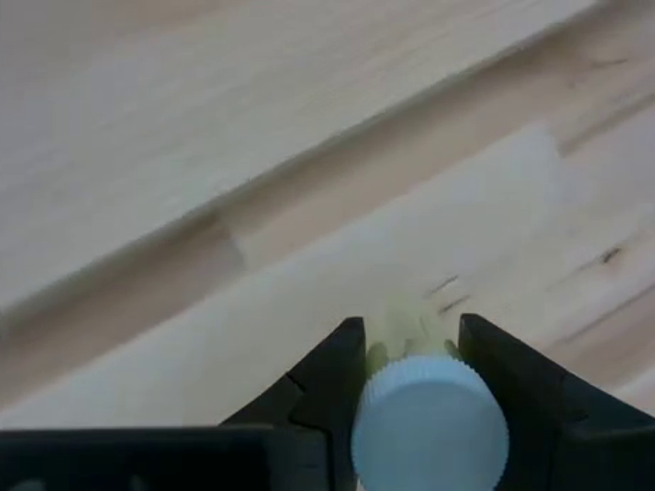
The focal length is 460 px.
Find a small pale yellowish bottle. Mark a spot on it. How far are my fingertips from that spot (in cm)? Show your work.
Where the fingertips would meet: pixel (409, 338), depth ≈ 11.0 cm
Small pale yellowish bottle: pixel (427, 425), depth ≈ 6.8 cm
Ahead = object depth − fingertip depth = 6.8 − 11.0 = -4.2 cm
Right of the fingertips ≈ -0.1 cm
Down from the fingertips ≈ 0.6 cm
Total distance = √(ahead² + right² + down²) = √((-4.2)² + (-0.1)² + 0.6²) = 4.2 cm
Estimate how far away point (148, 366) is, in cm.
18.7
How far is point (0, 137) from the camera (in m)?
0.138
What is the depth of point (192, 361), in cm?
18.9
